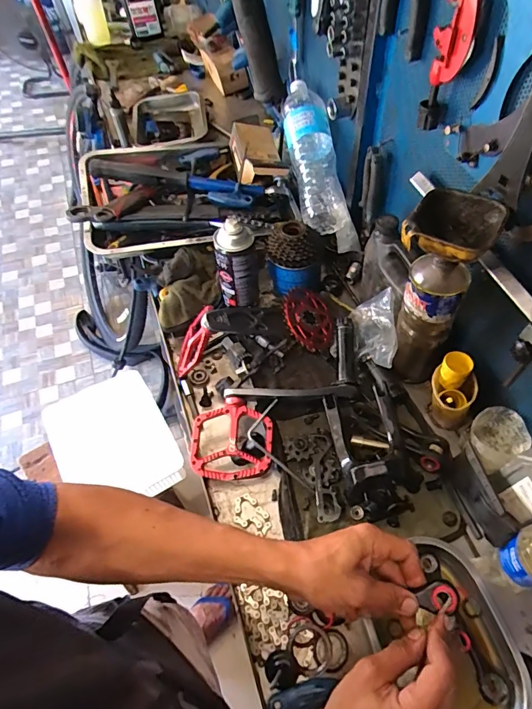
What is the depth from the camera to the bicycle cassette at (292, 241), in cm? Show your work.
Edge pixels: (265, 246), (320, 246)
Physical size across the line of sight ≈ 9.5 cm
Size in the image = 320 − 265 = 55 px
Focal length ≈ 420 px
Depth = focal length × physical size / size in the image = 420 × 9.5 / 55 = 72.5 cm
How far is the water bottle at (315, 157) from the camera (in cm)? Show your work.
Edge pixels: (296, 80), (328, 235)
Physical size across the line of sight ≈ 30.4 cm
Size in the image = √((328 − 296)² + (235 − 80)²) = 158 px
Depth = focal length × physical size / size in the image = 420 × 30.4 / 158 = 80.8 cm
